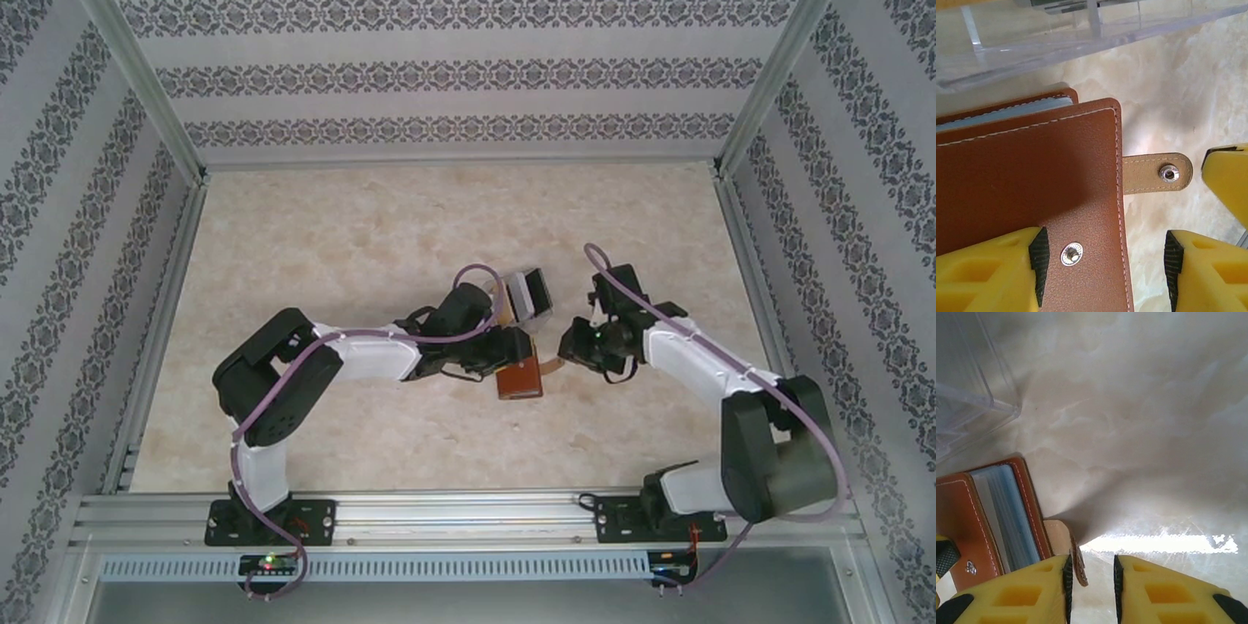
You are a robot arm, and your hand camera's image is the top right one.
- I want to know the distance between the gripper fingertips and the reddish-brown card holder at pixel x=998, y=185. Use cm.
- About 3.9cm.
